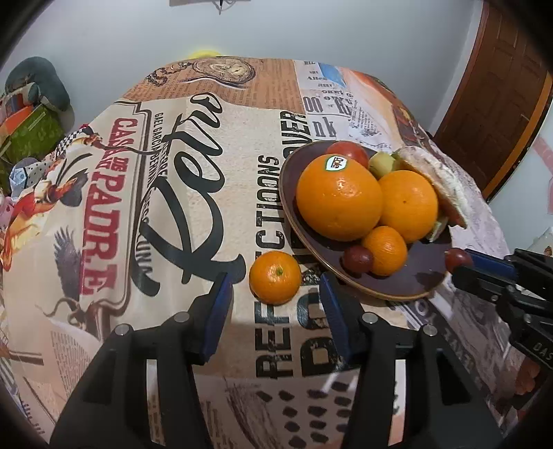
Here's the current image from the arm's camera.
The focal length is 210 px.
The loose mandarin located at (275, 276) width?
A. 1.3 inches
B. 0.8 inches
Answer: A
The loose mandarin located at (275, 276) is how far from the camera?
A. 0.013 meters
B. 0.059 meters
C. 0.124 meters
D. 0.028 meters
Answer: C
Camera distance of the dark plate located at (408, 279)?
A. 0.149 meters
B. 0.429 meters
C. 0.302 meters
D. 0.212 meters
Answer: A
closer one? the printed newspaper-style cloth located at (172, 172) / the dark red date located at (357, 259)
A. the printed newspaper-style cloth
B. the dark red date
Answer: B
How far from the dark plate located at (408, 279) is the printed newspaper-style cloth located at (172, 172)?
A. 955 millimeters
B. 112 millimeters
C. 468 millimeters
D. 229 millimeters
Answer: D
